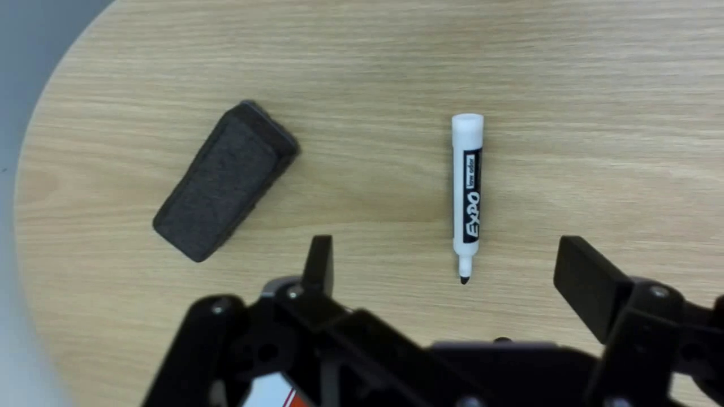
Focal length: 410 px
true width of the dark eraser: 52 mm
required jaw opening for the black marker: 17 mm
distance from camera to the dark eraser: 281 mm
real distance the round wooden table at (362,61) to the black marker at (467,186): 100 mm
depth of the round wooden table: 256 mm
